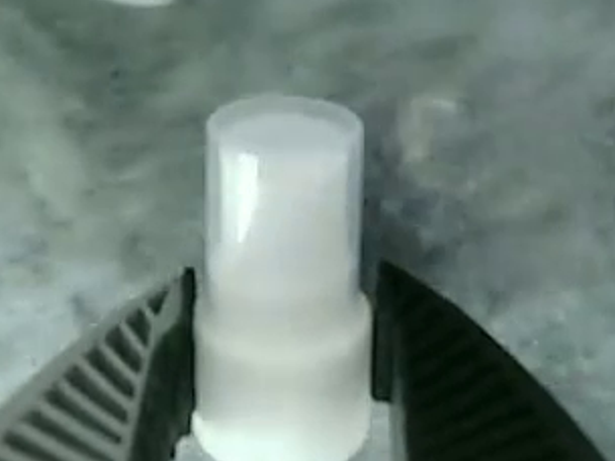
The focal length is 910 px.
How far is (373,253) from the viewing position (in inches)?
4.77

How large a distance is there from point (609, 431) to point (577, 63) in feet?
0.18

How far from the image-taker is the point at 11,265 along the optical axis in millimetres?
125

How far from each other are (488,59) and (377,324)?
37 millimetres

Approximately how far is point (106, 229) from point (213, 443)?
0.105 ft

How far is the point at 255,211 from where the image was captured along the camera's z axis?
4.22 inches

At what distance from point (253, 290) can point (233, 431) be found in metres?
0.02

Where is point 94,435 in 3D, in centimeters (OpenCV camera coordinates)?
(-2.3, 2.2, 9.9)

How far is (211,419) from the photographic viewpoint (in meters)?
0.12

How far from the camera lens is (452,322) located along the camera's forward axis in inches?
4.49

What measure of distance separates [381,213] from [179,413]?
0.119 ft

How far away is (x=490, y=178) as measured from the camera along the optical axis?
0.12 m

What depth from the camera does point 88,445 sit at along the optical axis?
97mm

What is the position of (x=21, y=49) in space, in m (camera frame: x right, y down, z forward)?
(-0.035, -0.022, 0.113)

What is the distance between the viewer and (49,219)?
0.401ft

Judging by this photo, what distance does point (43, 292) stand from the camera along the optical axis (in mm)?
127

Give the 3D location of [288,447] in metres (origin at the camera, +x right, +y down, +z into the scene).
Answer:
(-0.002, 0.028, 0.119)
